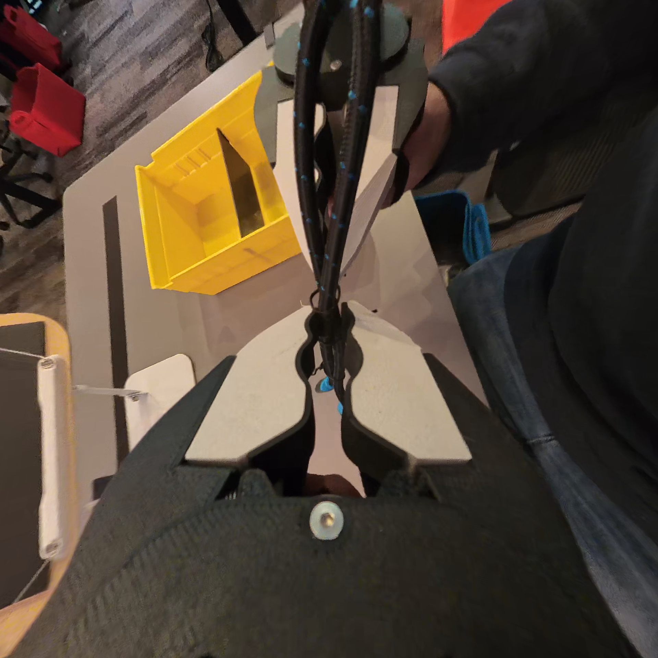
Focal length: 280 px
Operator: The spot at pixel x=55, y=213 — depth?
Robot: approximately 2.051 m
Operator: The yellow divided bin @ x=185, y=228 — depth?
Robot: approximately 0.467 m
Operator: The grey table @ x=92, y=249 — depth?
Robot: approximately 0.619 m
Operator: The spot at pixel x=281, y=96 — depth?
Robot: approximately 0.147 m
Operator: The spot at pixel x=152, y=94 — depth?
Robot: approximately 1.786 m
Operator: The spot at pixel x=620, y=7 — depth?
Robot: approximately 0.194 m
